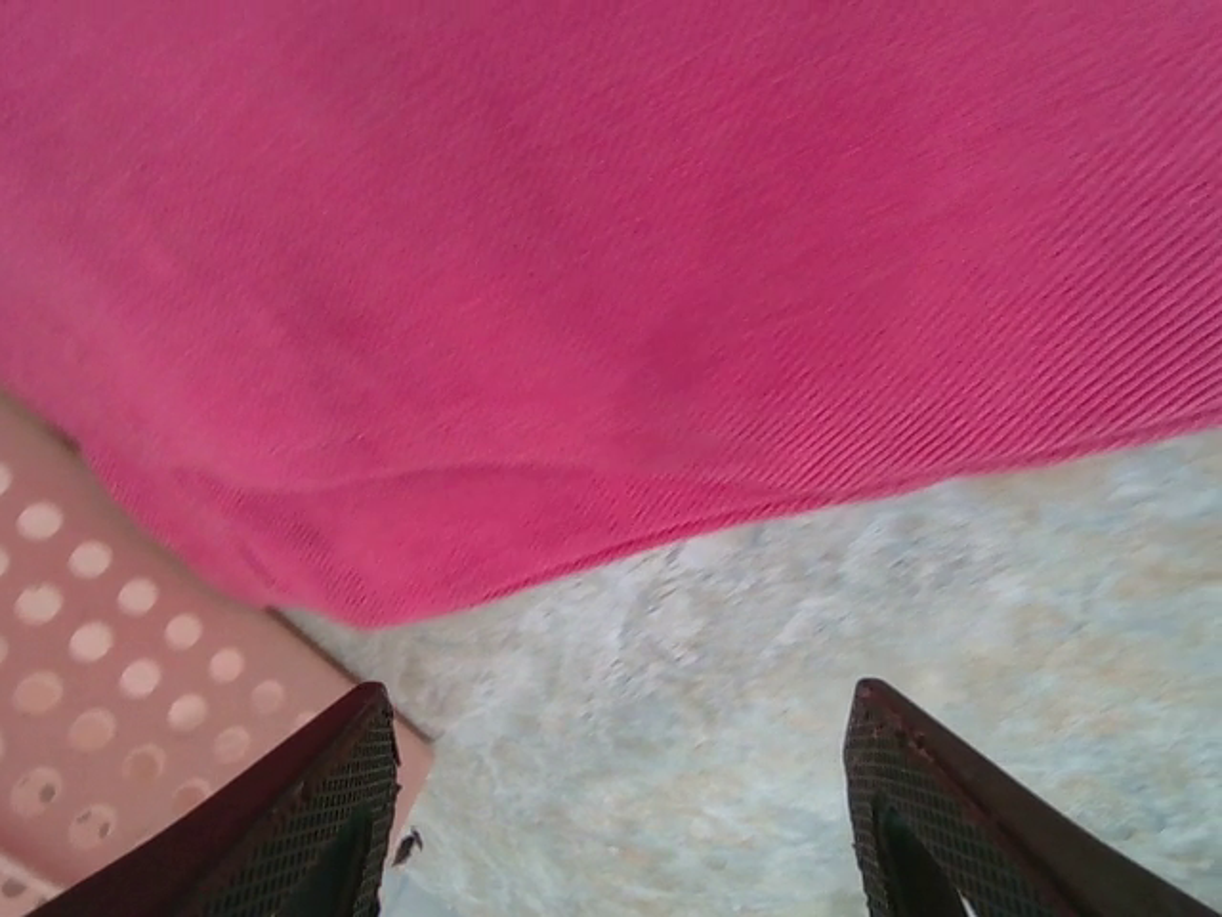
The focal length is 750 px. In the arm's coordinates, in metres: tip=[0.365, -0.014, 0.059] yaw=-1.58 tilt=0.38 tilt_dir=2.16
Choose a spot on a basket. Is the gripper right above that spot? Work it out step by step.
Basket: at (96, 669)
Where the gripper would land: (705, 486)
Gap right in the image: about -0.143 m
Gap up in the image: about -0.067 m
Image right, in the arm's axes = (cos(yaw), sin(yaw)) = (cos(-1.58), sin(-1.58)) = (-0.009, -1.000)
Image up, in the arm's axes = (-sin(yaw), cos(yaw)) = (1.000, -0.009)
Move = gap right * image right + gap up * image up = -0.143 * (-0.009, -1.000) + (-0.067) * (1.000, -0.009) = (-0.066, 0.144) m
New position = tip + move = (0.365, -0.014) + (-0.066, 0.144) = (0.299, 0.130) m
Distance to move = sqrt((-0.066)^2 + 0.144^2) = 0.158 m
Lined up (within 0.02 m)? 0.158 >= 0.02, so no
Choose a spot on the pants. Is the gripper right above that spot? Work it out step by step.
Pants: at (631, 268)
Where the gripper would land: (705, 486)
Gap right in the image: about -0.013 m
Gap up in the image: about 0.039 m
Image right, in the arm's axes = (cos(yaw), sin(yaw)) = (cos(-1.58), sin(-1.58)) = (-0.009, -1.000)
Image up, in the arm's axes = (-sin(yaw), cos(yaw)) = (1.000, -0.009)
Move = gap right * image right + gap up * image up = -0.013 * (-0.009, -1.000) + 0.039 * (1.000, -0.009) = (0.039, 0.013) m
New position = tip + move = (0.365, -0.014) + (0.039, 0.013) = (0.404, -0.001) m
Distance to move = sqrt(0.039^2 + 0.013^2) = 0.041 m
Lined up (within 0.02 m)? 0.041 >= 0.02, so no
